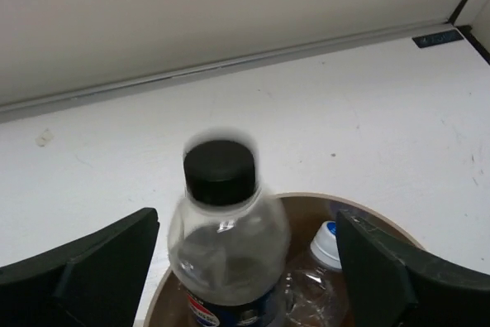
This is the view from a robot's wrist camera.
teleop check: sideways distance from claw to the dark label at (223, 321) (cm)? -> Roughly 1.3 centimetres to the left for the dark label at (223, 321).
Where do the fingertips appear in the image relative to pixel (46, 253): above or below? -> The fingertips appear above pixel (46, 253) in the image.
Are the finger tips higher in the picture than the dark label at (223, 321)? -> Yes.
